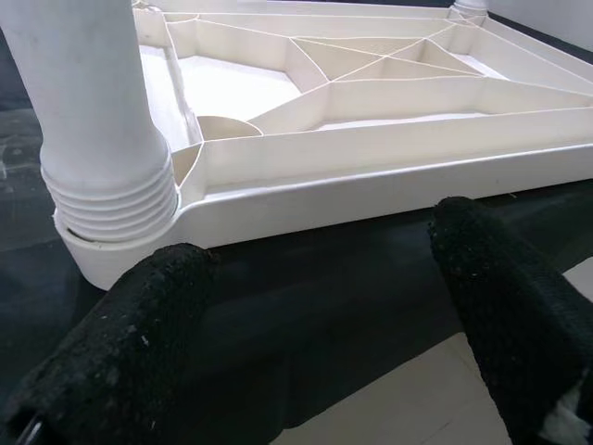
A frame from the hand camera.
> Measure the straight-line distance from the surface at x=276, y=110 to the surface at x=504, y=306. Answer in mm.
206 millimetres
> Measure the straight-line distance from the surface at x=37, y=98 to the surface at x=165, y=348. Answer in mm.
85 millimetres
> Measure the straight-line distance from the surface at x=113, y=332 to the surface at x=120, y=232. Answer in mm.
92 millimetres
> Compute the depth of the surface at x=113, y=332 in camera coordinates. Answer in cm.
6.1 centimetres
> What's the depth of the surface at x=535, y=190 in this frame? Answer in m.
0.288 metres
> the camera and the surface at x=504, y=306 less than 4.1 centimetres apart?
no
